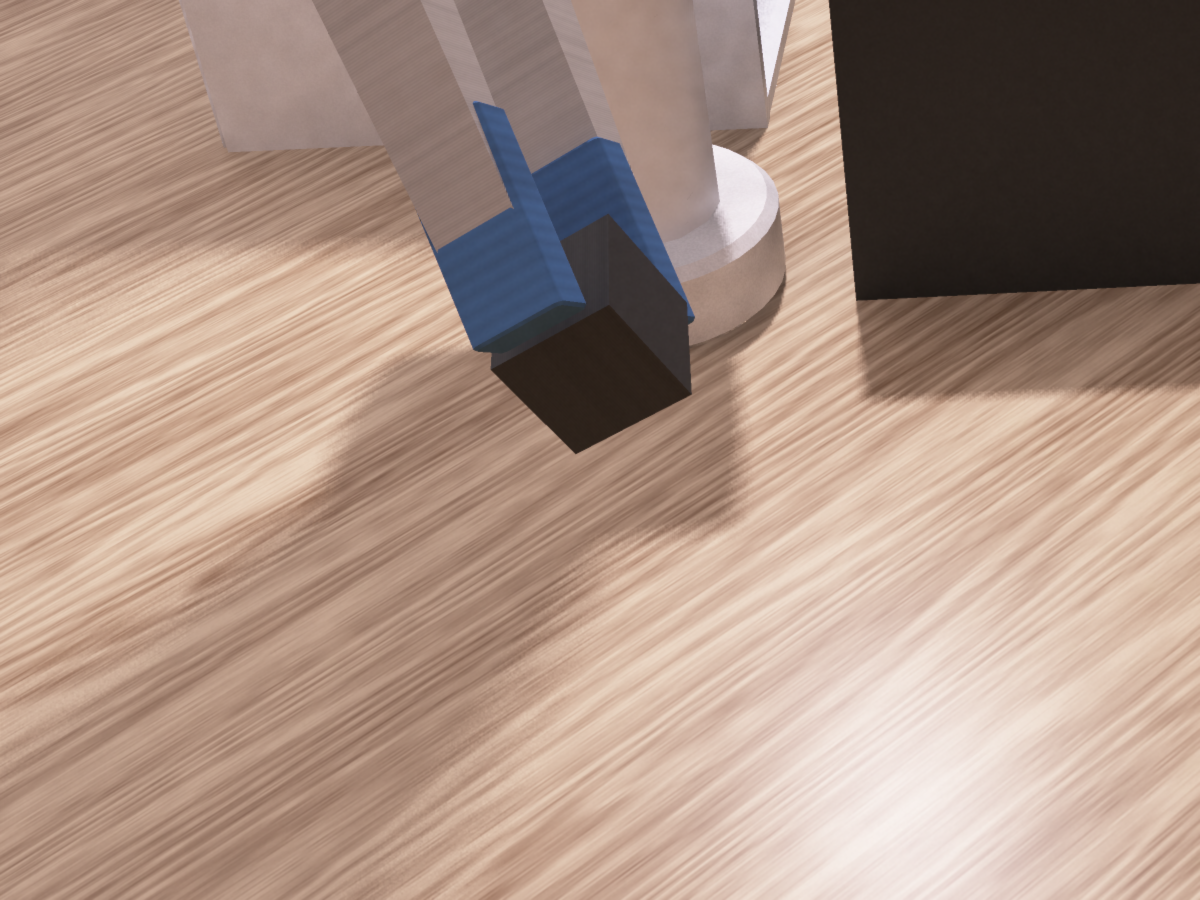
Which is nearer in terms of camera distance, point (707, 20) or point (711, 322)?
point (711, 322)

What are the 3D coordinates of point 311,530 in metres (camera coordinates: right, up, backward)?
(-0.097, -0.027, -0.680)

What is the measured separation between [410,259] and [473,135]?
20.04 inches

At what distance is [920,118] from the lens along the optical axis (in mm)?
687

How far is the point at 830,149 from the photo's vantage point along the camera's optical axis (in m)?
0.82

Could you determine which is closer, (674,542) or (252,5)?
(674,542)

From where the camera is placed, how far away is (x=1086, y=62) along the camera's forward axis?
66.6cm

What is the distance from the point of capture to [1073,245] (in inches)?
27.96

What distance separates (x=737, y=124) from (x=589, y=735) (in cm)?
34.6

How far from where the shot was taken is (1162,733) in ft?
1.81

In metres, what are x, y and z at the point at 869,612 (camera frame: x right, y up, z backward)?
(0.081, -0.049, -0.608)

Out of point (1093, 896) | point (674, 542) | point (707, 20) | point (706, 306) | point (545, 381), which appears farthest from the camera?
point (707, 20)

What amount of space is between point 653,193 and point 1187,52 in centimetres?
18.4

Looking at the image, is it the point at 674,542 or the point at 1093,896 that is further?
the point at 674,542

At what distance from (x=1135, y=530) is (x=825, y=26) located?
0.37m

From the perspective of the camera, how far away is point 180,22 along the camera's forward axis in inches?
40.13

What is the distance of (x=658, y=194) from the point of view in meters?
0.71

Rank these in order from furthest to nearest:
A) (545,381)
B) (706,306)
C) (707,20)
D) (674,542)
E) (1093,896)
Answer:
(707,20)
(706,306)
(674,542)
(1093,896)
(545,381)

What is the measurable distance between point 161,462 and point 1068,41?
34.5 cm

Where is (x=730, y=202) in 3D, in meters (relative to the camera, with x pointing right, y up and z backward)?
(0.047, 0.090, -0.737)

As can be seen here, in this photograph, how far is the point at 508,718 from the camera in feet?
1.96

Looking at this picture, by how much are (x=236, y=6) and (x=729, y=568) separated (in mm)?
370

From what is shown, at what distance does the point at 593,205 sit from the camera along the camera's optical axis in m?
0.34
